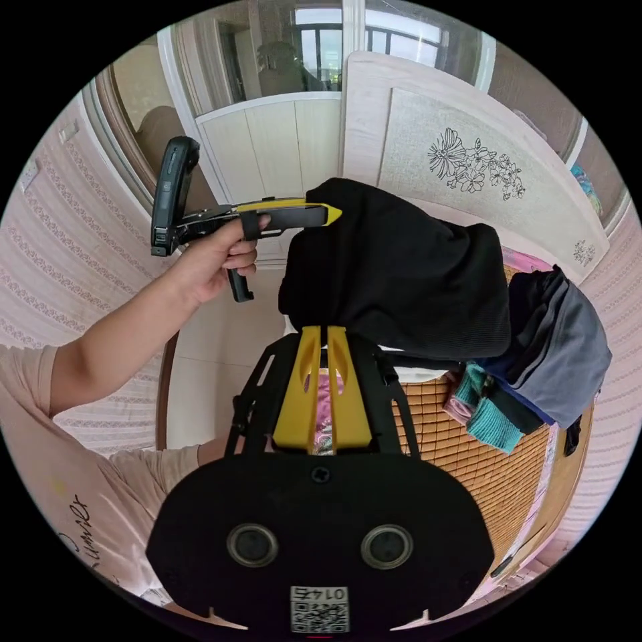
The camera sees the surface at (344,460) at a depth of 1.9 inches.
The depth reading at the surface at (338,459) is 1.9 inches.
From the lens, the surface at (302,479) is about 1.7 inches away.
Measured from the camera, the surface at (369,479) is 1.6 inches away.
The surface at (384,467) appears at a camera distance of 1.7 inches.
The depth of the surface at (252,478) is 1.6 inches.
